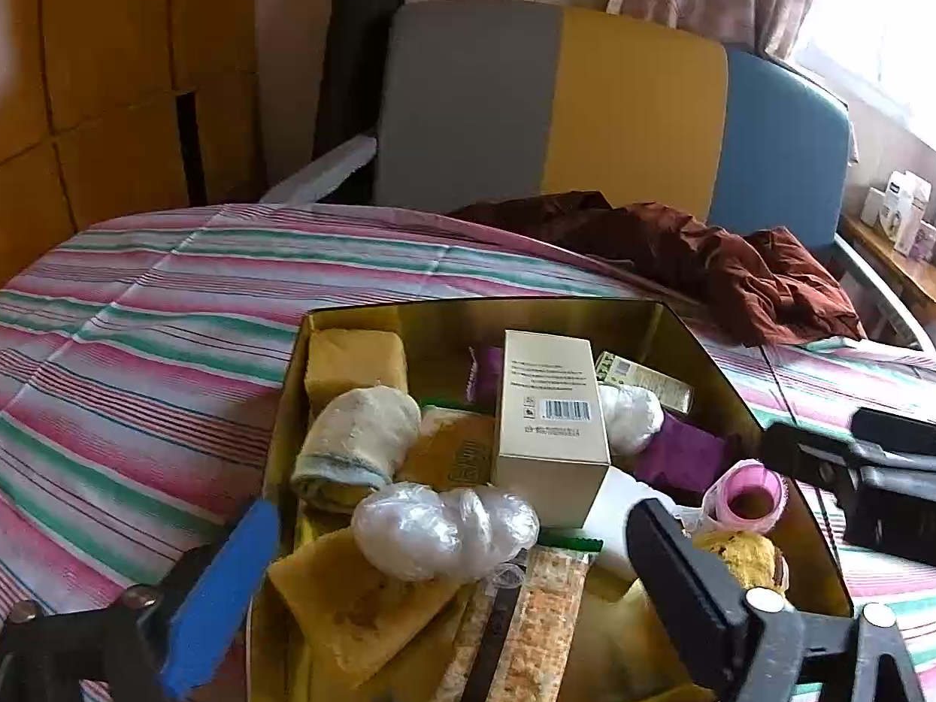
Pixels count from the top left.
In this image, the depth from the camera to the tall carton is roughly 20.5 centimetres.
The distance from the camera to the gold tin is 34.0 centimetres.
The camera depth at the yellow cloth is 17.8 centimetres.
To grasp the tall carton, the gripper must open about 5.1 centimetres.
